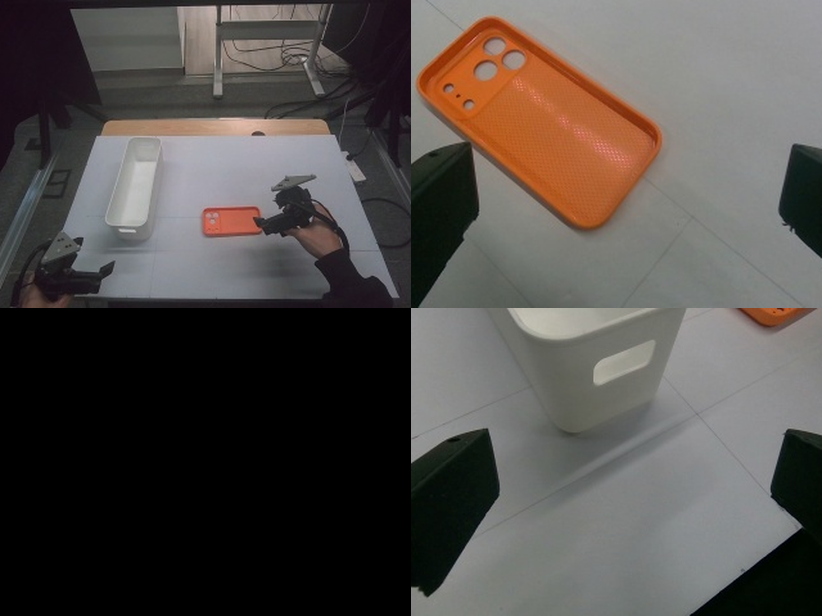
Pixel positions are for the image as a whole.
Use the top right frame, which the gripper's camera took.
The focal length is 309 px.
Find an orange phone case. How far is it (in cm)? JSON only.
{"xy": [540, 121], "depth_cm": 19.7}
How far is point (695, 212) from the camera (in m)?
0.175
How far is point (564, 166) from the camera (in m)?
0.186
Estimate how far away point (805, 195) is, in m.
0.083
